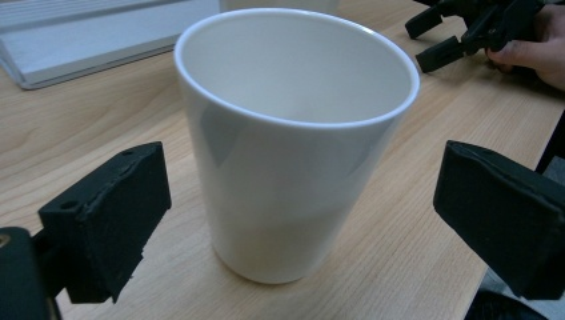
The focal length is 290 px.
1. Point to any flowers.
Not in view
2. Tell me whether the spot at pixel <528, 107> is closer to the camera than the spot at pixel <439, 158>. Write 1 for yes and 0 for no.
0
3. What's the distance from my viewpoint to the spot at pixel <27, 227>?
14.8 centimeters
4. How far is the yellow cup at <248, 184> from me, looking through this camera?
Not in this picture
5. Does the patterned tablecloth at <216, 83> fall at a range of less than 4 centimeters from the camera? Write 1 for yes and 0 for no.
Not in this picture
